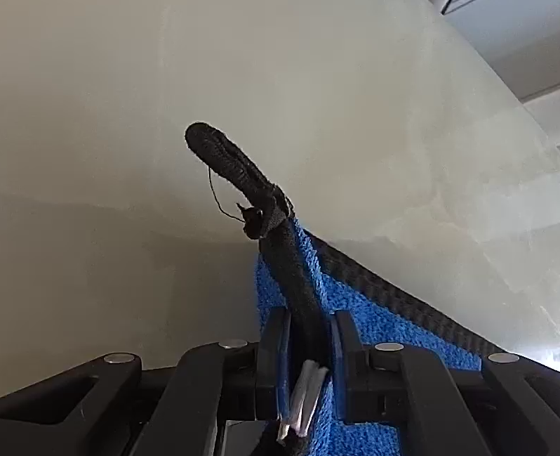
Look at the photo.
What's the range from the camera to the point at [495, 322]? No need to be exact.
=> 0.29 metres.
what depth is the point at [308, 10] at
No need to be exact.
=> 0.24 metres.
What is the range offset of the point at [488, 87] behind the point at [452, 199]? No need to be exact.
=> 0.07 metres.
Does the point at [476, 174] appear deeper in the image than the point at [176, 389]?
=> Yes.
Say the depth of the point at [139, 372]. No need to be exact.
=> 0.10 metres.
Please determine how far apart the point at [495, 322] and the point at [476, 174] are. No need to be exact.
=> 0.09 metres.
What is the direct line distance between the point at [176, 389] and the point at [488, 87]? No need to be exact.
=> 0.34 metres.
